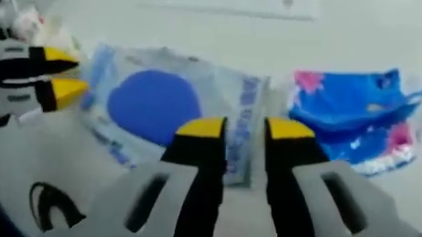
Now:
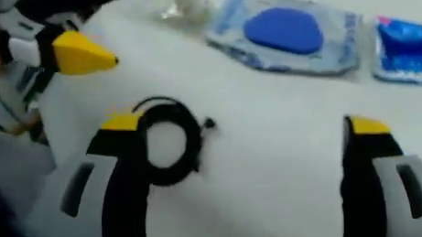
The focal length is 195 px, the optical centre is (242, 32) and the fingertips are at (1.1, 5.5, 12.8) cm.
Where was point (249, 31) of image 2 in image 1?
[112, 109]
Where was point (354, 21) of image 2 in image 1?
[255, 92]
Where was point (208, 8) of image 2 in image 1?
[80, 64]
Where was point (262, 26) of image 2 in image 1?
[127, 103]
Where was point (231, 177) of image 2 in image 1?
out of view
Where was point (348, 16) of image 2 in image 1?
[247, 81]
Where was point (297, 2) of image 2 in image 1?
[175, 59]
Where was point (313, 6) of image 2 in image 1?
[196, 66]
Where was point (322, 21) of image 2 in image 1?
[206, 94]
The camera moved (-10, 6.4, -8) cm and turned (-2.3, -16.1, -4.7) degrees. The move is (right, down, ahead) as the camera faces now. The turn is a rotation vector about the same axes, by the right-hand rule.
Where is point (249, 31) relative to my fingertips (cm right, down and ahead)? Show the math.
In image 1: (112, 109)
Lens distortion: too large to triangulate
Depth by eye ≈ 27.2 cm
Right of the camera = (x - centre x) · depth / focal length = (249 - 242) · 27.2 / 195 = 1.0 cm
Down from the camera = (y - centre y) · depth / focal length = (31 - 32) · 27.2 / 195 = -0.1 cm
From the fingertips = (right, down, depth) - fingertips = (1.0, -0.1, 27.2) - (1.1, 5.5, 12.8) = (-0.1, -5.6, 14.4) cm
Would closing now pinch that exact spot? no
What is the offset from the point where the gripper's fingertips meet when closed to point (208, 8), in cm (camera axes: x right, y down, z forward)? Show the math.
In image 1: (80, 64)
Lens distortion: too large to triangulate
Depth by eye ≈ 32.1 cm
Right of the camera = (x - centre x) · depth / focal length = (208 - 242) · 32.1 / 195 = -5.6 cm
Down from the camera = (y - centre y) · depth / focal length = (8 - 32) · 32.1 / 195 = -4.0 cm
From the fingertips = (right, down, depth) - fingertips = (-5.6, -4.0, 32.1) - (1.1, 5.5, 12.8) = (-6.7, -9.5, 19.3) cm
Would closing now pinch that exact spot? no
